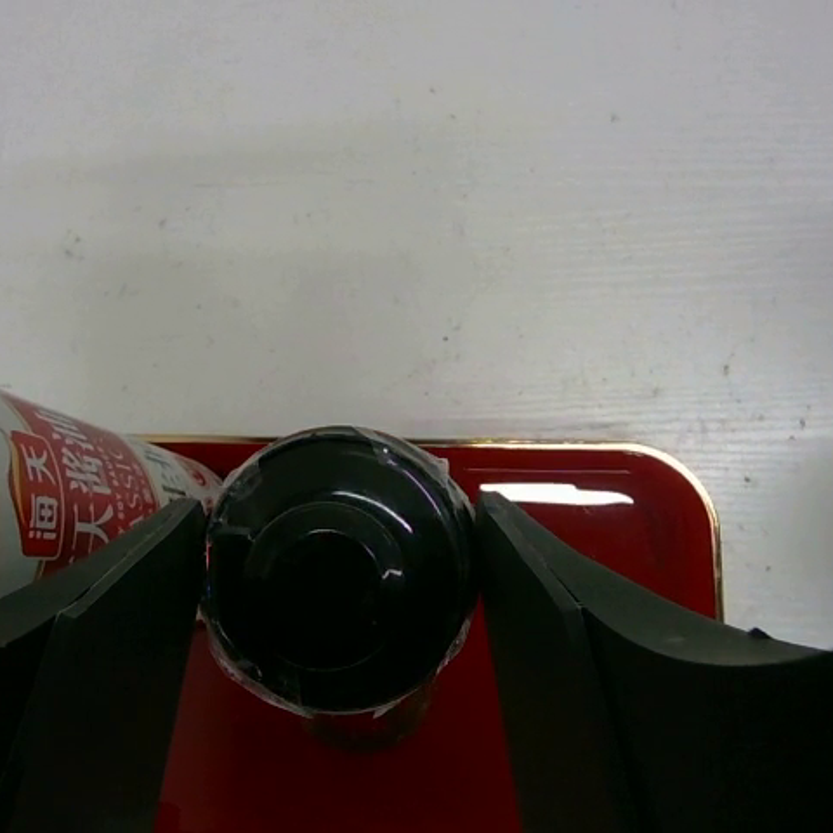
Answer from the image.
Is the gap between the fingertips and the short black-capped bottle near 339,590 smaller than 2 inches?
Yes
